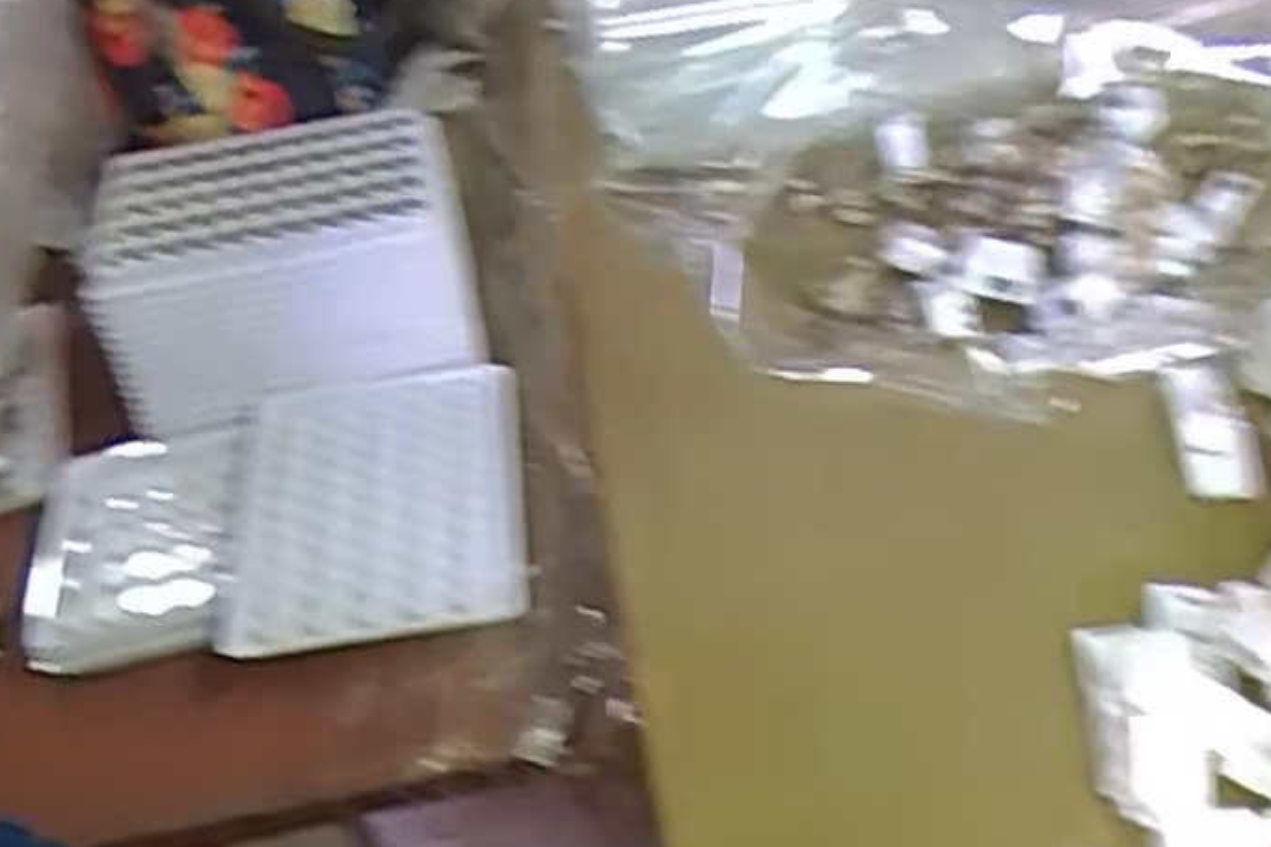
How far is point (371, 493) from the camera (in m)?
0.51
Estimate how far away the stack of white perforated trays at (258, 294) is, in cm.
58.1
